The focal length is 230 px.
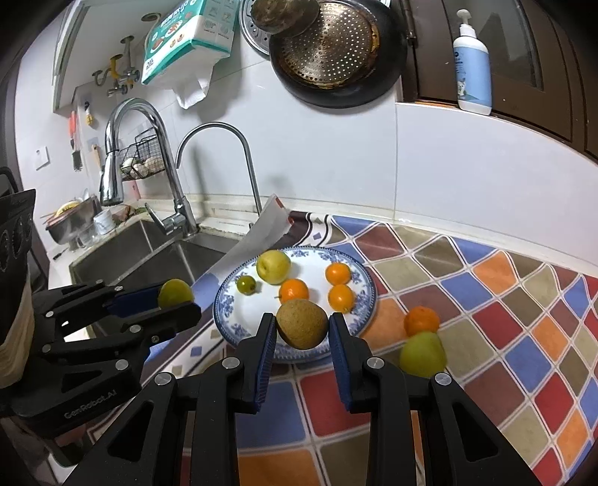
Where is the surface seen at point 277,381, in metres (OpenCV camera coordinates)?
(-0.026, 0.129, 0.211)

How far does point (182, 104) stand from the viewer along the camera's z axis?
15.22 inches

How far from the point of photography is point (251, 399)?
64 millimetres

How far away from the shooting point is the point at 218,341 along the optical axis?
26.0 centimetres

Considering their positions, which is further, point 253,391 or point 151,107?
point 151,107

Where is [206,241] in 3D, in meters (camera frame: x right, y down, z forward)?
(-0.234, -0.037, 0.525)

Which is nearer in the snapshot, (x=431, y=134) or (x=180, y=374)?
(x=180, y=374)

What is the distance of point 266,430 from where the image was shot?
16.6 cm

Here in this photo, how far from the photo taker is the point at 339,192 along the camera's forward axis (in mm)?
411

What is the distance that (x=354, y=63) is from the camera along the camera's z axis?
0.228 meters

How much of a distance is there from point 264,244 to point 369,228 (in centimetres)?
18.9

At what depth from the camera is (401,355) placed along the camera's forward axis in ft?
0.636

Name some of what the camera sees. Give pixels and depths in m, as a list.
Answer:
- brown pear (302, 329): 0.109 m
- plate (359, 279): 0.314 m
- curled white sheet (262, 239): 0.406 m
- green apple (423, 353): 0.174 m
- sink (157, 254): 0.512 m
- small green fruit (246, 285): 0.315 m

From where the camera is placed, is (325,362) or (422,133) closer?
(325,362)

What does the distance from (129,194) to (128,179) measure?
0.999ft

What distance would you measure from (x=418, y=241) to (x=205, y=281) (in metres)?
0.357

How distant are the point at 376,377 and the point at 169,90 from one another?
76.0 centimetres

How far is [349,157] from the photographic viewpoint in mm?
361
